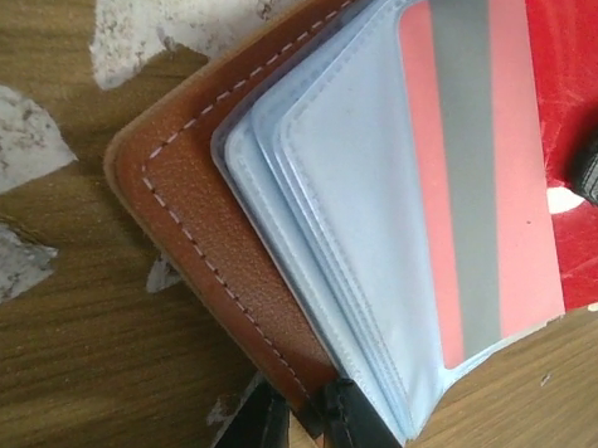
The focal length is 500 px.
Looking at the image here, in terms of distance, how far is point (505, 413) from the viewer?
171 mm

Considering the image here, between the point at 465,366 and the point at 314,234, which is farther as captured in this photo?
the point at 465,366

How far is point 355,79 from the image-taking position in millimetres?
69

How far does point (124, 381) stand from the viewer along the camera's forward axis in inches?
2.92

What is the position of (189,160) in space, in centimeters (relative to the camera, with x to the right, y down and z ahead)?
(-1.4, -0.8, 6.3)

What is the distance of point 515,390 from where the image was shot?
169 millimetres

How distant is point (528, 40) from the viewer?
0.082 metres

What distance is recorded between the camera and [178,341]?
7.8cm

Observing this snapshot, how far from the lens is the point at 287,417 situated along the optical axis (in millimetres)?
84

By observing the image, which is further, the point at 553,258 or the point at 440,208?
the point at 553,258

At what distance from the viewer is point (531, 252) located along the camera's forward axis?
4.13 inches

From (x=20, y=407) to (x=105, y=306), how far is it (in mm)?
17

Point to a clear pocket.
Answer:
(365, 253)

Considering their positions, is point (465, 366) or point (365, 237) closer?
point (365, 237)

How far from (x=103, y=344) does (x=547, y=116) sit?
85 millimetres

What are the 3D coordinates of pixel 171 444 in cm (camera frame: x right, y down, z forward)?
(-2.2, 3.8, 8.4)

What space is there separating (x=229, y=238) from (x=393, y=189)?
28 millimetres
